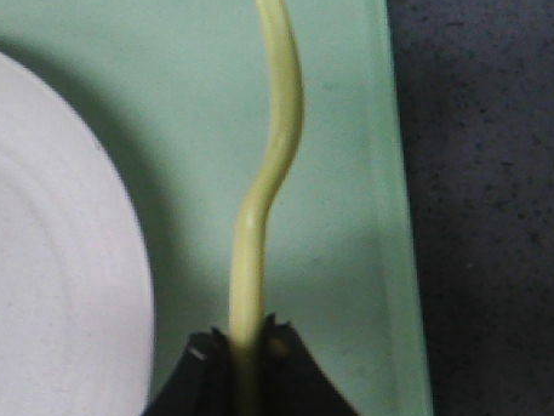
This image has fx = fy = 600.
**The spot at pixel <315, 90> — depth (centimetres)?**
I'd estimate 22.7 cm.

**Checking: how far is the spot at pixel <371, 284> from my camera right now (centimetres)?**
Approximately 21.5 cm.

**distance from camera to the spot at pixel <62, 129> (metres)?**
Its depth is about 0.207 m.

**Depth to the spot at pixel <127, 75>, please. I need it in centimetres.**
Somewhere near 22.9 cm.

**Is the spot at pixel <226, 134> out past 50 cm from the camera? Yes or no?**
no

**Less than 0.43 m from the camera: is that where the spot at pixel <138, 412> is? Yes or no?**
yes

